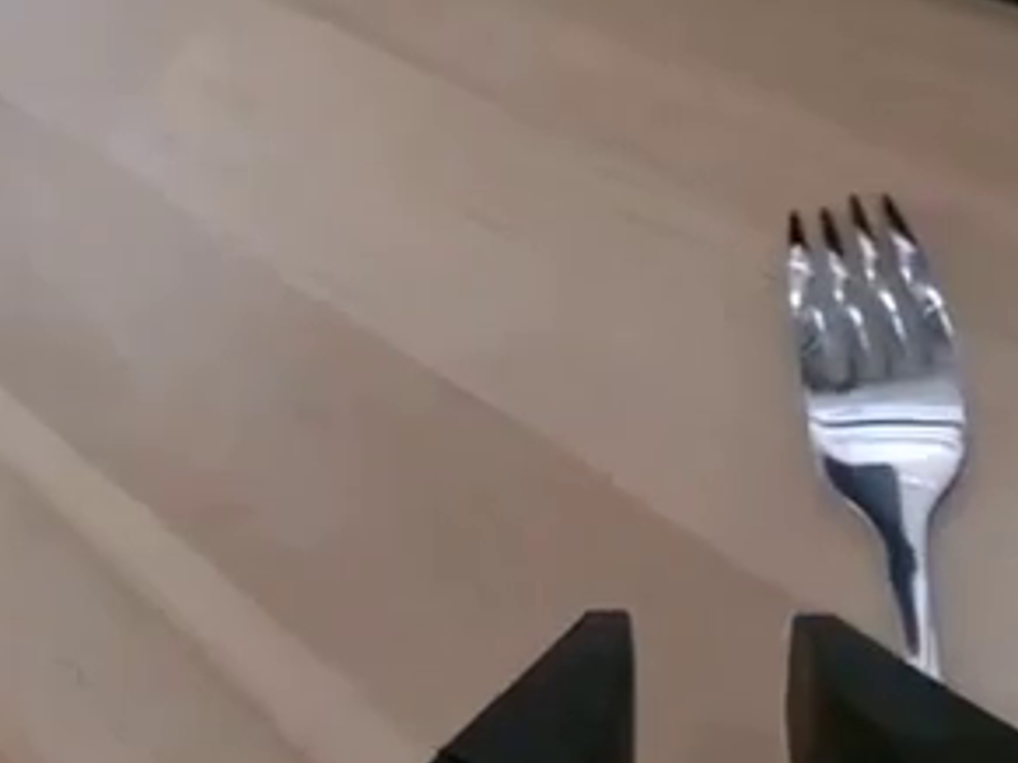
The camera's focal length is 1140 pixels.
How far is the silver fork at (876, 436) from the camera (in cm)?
16.0
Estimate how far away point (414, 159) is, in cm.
21.0
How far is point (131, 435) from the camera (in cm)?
20.7
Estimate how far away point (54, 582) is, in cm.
20.1
